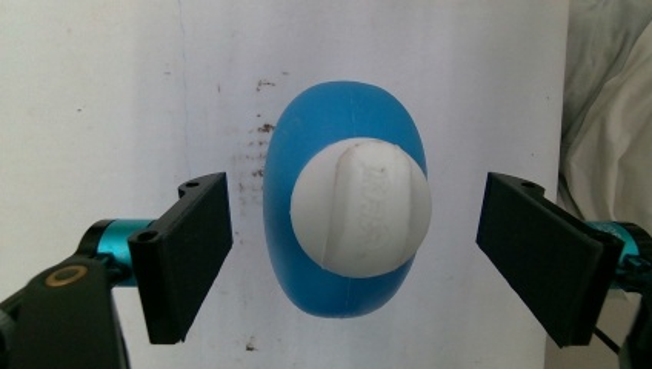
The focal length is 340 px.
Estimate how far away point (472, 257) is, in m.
0.279
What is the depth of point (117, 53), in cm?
24.6
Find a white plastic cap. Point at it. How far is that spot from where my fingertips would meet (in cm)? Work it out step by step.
Where the fingertips would meet: at (354, 206), depth ≈ 11.4 cm
White plastic cap: at (360, 208), depth ≈ 6.7 cm
Forward = object depth - fingertip depth = 6.7 - 11.4 = -4.7 cm
Right of the fingertips ≈ -0.3 cm
Down from the fingertips ≈ -0.3 cm
Straight-line distance = √(forward² + right² + down²) = √((-4.7)² + (-0.3)² + (-0.3)²) = 4.7 cm
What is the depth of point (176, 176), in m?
0.257
